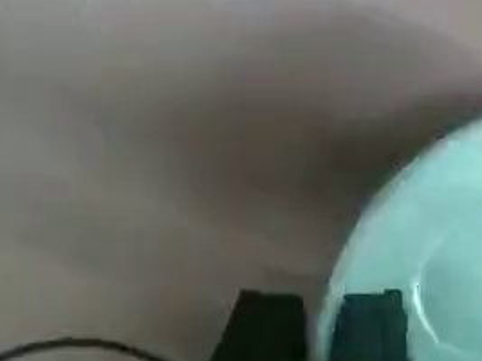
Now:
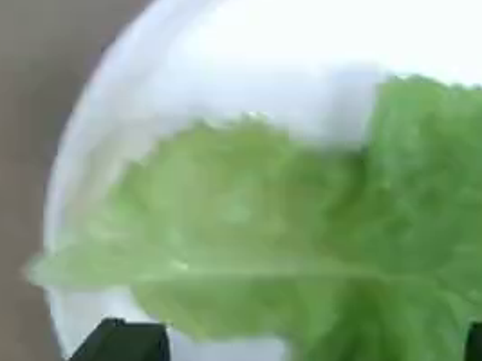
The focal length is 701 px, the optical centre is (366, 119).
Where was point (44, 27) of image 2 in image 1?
out of view
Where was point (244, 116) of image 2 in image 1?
out of view
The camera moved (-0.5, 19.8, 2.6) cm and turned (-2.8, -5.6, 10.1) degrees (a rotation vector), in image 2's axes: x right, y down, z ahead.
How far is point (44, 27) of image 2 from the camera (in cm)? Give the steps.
Same point in image 1: out of view, so can't triangulate
Estimated depth: about 19.2 cm
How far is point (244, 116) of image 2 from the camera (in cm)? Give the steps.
Same point in image 1: out of view, so can't triangulate
Estimated depth: about 19.4 cm
